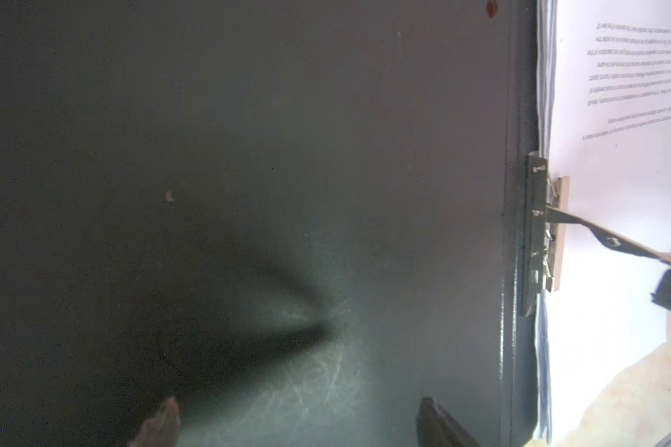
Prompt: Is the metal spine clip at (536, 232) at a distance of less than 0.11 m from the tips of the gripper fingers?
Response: no

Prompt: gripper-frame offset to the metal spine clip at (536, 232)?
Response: 0.149 m to the right; 0.020 m up; 0.097 m forward

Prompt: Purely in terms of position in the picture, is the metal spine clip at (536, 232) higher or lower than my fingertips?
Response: higher

